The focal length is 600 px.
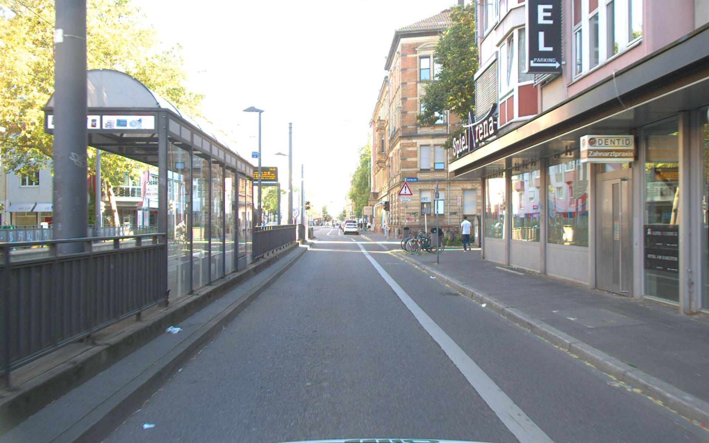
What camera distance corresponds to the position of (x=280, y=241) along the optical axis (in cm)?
2381

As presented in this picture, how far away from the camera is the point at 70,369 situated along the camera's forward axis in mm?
4769

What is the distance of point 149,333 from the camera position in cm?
668

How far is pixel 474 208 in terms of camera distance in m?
50.4

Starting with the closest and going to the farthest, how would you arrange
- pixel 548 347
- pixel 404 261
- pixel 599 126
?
1. pixel 548 347
2. pixel 599 126
3. pixel 404 261

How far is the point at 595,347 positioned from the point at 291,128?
2695cm

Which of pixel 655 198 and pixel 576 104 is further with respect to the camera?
pixel 655 198

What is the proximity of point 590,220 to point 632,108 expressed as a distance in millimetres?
3790

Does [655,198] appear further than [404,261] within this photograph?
No

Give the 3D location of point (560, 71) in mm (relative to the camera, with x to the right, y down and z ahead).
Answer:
(4119, -2873, 12253)

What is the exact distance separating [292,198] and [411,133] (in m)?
17.0

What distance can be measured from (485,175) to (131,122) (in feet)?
53.4

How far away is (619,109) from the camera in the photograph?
955 cm

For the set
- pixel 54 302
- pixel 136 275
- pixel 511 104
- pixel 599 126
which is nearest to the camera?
pixel 54 302

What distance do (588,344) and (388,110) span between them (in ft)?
188

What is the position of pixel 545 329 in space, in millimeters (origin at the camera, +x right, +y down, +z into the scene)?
(2647, 1527, 8531)

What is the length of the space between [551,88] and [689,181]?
21.4 feet

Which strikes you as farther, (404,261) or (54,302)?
(404,261)

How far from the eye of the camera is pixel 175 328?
7.79 metres

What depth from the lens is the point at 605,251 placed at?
12.2 m

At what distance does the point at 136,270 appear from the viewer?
678 centimetres

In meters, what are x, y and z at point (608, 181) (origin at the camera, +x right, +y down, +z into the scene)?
(4.97, -0.70, 11.96)

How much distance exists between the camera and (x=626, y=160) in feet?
35.0
